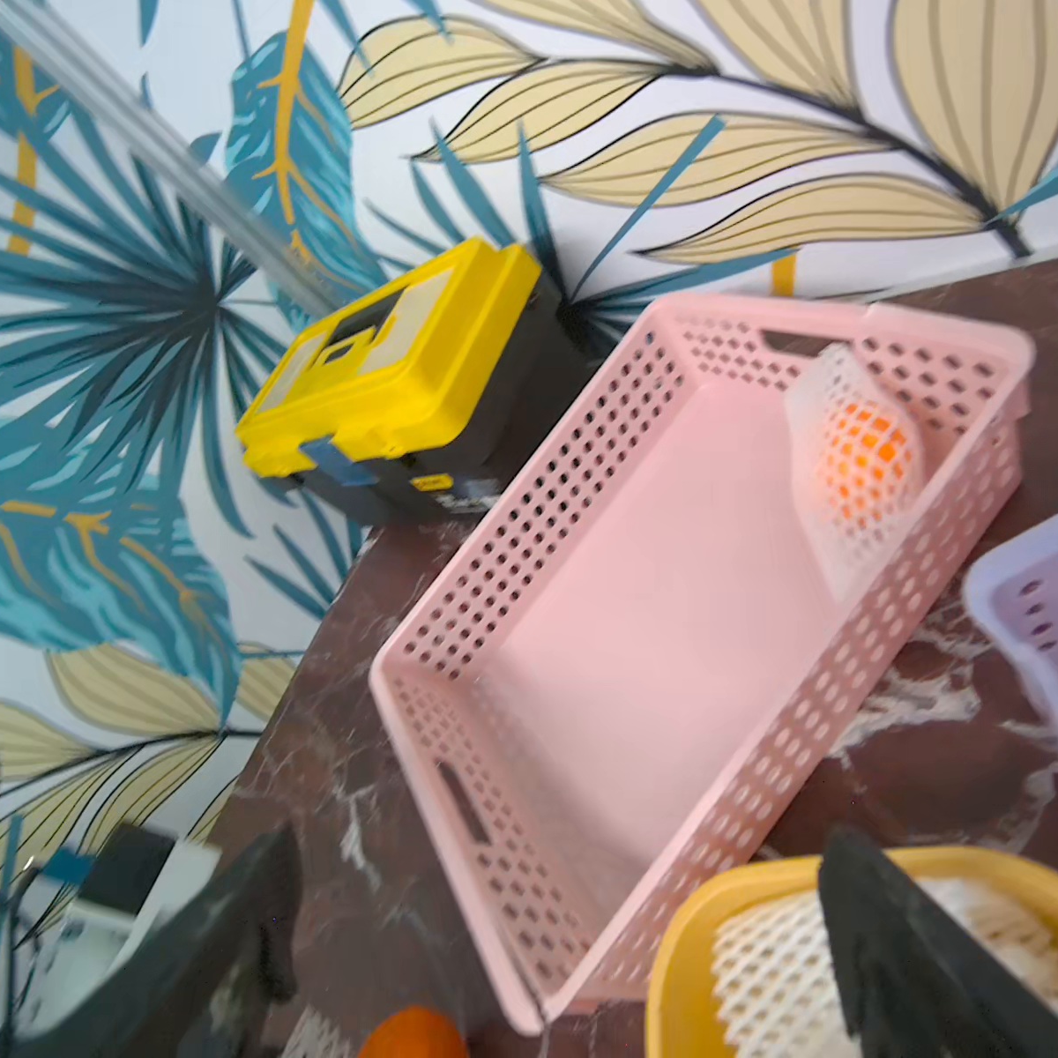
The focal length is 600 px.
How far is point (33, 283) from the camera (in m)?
0.558
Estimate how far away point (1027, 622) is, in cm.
23.2
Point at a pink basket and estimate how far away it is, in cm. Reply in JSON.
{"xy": [624, 674], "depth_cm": 39.1}
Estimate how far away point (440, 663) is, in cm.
45.5
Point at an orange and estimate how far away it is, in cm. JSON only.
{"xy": [406, 1026], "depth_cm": 30.6}
